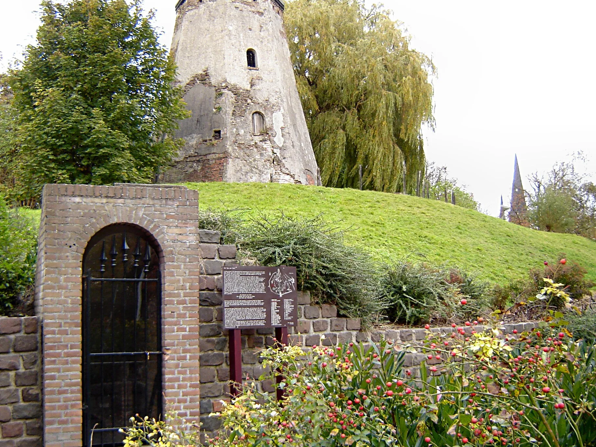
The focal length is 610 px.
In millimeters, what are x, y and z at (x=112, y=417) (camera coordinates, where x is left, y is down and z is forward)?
(2091, 2181, 6848)

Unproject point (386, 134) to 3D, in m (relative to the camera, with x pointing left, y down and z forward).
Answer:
(-3.68, -3.70, 25.36)

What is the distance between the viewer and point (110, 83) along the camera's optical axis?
17.6 meters

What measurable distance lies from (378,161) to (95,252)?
760 inches

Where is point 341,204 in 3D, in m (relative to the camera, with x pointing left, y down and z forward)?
(-1.27, -0.58, 18.03)

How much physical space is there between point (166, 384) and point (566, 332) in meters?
4.45

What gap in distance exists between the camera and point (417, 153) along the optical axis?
2687 cm

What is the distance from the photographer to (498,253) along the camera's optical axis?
17.1 meters

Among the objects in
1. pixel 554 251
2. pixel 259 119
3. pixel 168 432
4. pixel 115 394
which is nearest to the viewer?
pixel 168 432

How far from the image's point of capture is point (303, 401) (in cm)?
411

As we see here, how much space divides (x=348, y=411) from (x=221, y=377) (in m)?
4.04

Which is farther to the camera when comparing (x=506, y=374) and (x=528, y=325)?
(x=528, y=325)

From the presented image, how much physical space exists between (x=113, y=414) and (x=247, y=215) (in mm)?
8396

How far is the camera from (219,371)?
7.66m

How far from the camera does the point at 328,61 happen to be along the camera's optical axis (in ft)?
88.6

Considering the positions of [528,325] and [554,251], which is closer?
[528,325]

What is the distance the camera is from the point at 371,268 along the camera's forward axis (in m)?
9.94

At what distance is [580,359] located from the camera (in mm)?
4859

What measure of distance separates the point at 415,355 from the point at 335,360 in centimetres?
469

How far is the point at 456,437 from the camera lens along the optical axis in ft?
12.0

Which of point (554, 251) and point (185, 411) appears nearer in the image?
point (185, 411)

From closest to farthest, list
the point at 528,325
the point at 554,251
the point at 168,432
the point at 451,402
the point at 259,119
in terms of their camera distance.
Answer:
the point at 451,402, the point at 168,432, the point at 528,325, the point at 554,251, the point at 259,119

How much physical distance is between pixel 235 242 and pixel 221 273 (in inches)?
51.5
